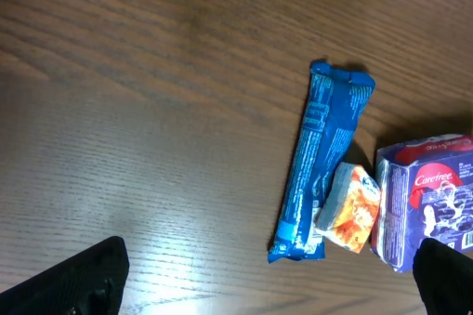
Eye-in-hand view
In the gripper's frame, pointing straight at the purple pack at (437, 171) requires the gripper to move down.
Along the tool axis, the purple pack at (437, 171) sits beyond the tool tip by 171 millimeters.
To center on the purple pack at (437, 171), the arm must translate right.
